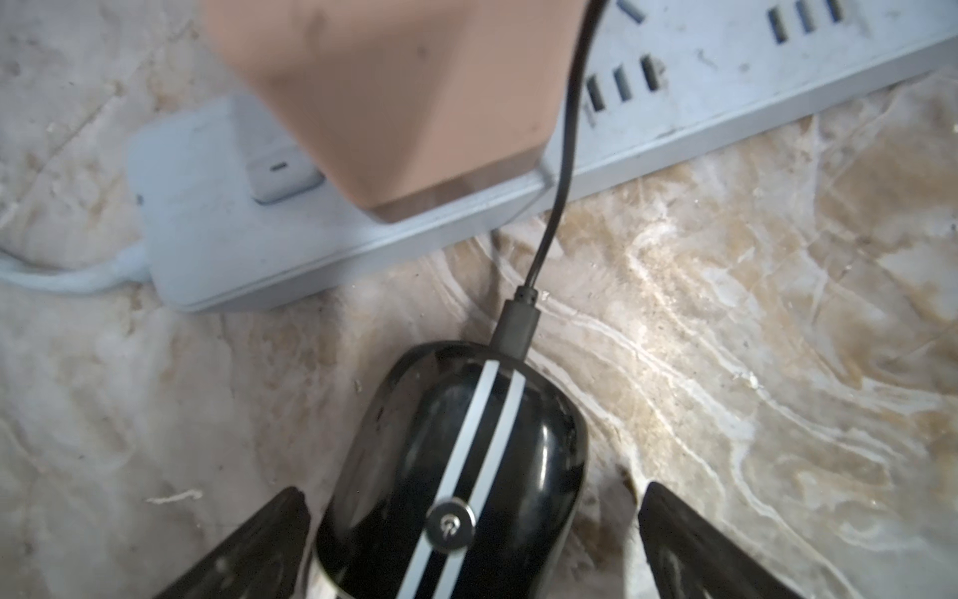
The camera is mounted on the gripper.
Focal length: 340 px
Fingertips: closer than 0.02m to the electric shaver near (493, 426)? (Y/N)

N

